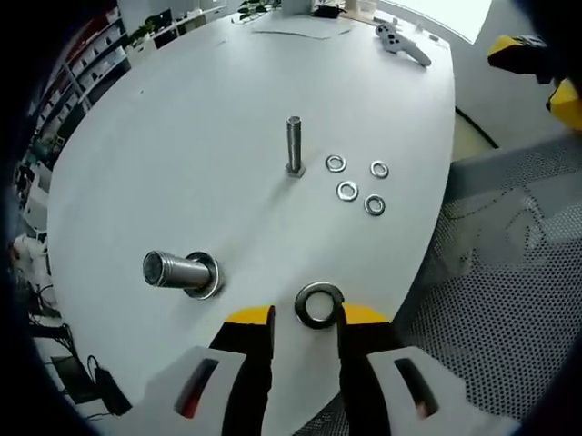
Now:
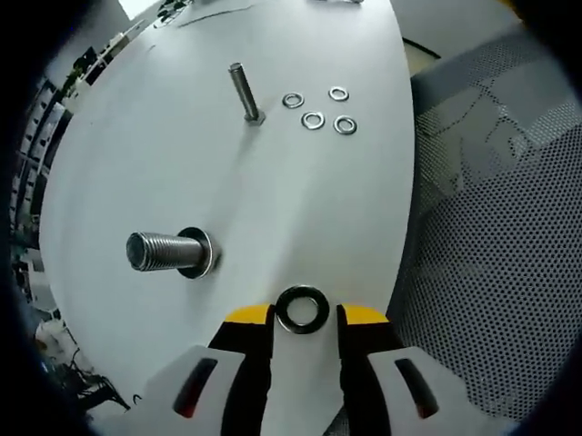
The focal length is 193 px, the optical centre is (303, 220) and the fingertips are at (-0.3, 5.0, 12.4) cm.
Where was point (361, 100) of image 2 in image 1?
[398, 181]
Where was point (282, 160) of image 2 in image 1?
[306, 221]
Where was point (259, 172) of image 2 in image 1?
[282, 225]
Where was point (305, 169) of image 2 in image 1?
[324, 237]
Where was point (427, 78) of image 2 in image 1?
[465, 169]
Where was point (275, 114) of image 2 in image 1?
[315, 173]
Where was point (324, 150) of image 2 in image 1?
[347, 223]
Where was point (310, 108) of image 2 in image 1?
[348, 177]
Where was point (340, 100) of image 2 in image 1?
[379, 176]
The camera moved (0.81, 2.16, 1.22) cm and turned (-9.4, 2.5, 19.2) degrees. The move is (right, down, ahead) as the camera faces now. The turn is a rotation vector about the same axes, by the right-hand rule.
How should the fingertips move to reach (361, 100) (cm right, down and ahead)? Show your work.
Match in image 1: (398, 181)
Lens distortion: too large to triangulate
Depth by eye ~ 14.8 cm
Right of the camera ~ 5.4 cm
Down from the camera ~ -11.2 cm
Offset = (right, down, depth) - fingertips = (5.4, -11.2, 14.8) - (-0.3, 5.0, 12.4) = (5.7, -16.2, 2.4) cm
Would closing now pinch that exact spot? no
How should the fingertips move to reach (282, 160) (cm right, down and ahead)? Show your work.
Match in image 1: (306, 221)
Lens distortion: too large to triangulate
Depth by eye ~ 13.8 cm
Right of the camera ~ -1.6 cm
Down from the camera ~ -4.5 cm
Offset = (right, down, depth) - fingertips = (-1.6, -4.5, 13.8) - (-0.3, 5.0, 12.4) = (-1.3, -9.5, 1.4) cm
Would closing now pinch that exact spot? no
